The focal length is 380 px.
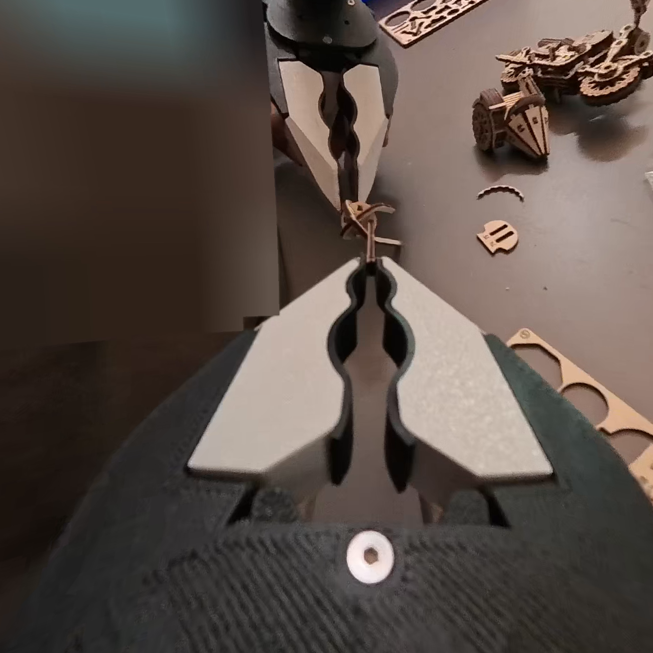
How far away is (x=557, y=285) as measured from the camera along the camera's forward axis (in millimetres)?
211

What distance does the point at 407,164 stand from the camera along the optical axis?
315 mm

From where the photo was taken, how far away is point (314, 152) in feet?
0.710

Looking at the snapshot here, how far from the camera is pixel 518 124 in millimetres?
244

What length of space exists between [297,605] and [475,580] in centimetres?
2.2

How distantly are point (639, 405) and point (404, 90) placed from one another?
1.151 ft

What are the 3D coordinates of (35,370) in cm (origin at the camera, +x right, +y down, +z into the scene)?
(-12.7, 1.7, 19.2)

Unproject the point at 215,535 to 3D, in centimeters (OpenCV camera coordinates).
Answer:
(-1.4, 2.8, 5.7)

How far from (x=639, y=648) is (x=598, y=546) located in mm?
13

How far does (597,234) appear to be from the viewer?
211mm

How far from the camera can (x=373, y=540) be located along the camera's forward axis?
0.179 ft

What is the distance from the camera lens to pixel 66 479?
19.3 centimetres

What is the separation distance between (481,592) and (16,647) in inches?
2.18

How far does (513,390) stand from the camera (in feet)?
0.250

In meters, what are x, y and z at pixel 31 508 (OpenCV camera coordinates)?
(-0.119, 0.073, 0.183)

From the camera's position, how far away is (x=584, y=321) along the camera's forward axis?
19.5 cm
